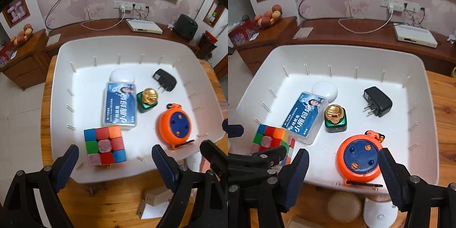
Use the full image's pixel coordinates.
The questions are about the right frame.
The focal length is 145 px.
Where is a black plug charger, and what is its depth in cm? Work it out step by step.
Position in the image: (377, 100)
Endpoints: (364, 91), (386, 113)
Apparent span = sqrt((386 - 364)**2 + (113 - 91)**2) = 31 px
True span ~ 6.1 cm
Distance = focal length * true span / apparent span = 145 * 6.1 / 31 = 28.5 cm
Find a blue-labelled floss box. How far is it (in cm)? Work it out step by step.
Position in the image: (307, 117)
Endpoints: (291, 108), (321, 124)
Apparent span = sqrt((321 - 291)**2 + (124 - 108)**2) = 34 px
True span ~ 6.2 cm
Distance = focal length * true span / apparent span = 145 * 6.2 / 34 = 26.4 cm
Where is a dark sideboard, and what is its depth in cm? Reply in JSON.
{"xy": [365, 35], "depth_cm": 91.5}
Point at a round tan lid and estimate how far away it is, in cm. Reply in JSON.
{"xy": [344, 206], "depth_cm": 18.6}
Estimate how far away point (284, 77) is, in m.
0.327
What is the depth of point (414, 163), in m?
0.205
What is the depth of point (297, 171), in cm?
9.0
